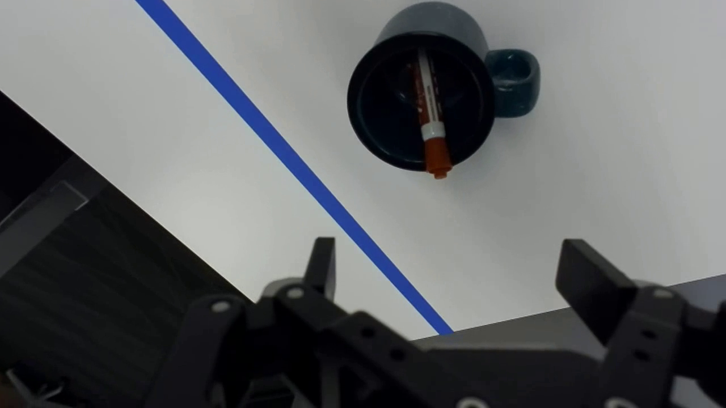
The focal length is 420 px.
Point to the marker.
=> (433,130)
